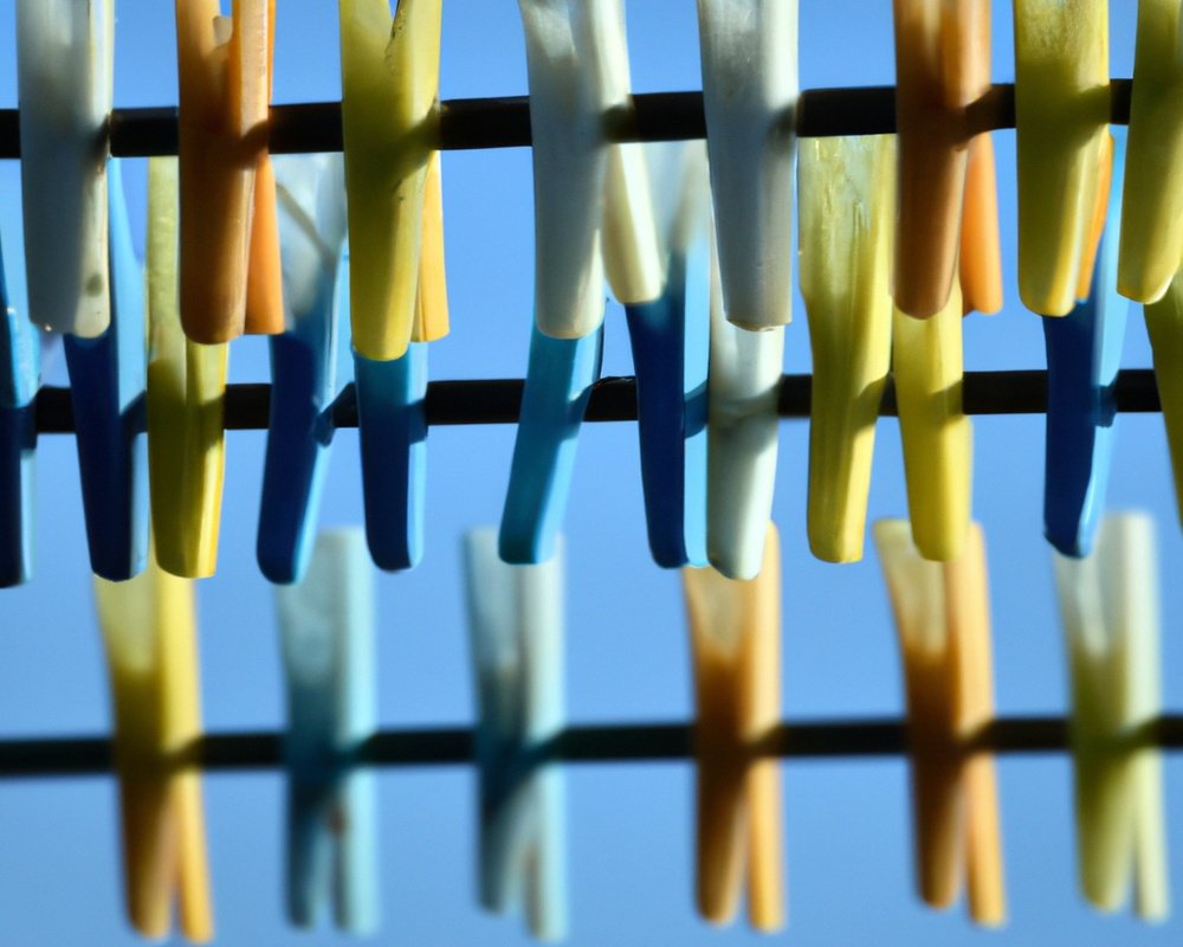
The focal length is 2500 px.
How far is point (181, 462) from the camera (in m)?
0.425
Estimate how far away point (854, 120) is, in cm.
39.5
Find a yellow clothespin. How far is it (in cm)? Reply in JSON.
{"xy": [180, 399], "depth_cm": 42.4}
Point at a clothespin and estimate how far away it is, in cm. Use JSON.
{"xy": [1085, 392], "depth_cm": 40.8}
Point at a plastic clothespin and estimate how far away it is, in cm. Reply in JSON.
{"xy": [847, 323], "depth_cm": 41.0}
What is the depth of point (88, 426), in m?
0.426
